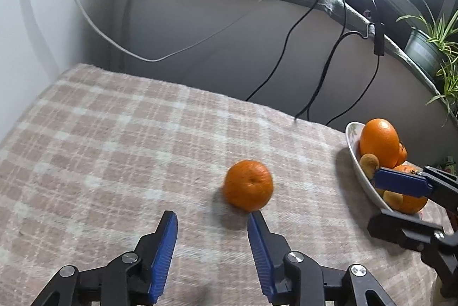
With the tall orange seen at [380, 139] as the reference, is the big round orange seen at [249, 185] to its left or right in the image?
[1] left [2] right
[1]

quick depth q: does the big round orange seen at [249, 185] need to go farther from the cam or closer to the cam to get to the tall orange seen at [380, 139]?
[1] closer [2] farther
[2]

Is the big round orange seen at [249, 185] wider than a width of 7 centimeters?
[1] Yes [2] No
[2]

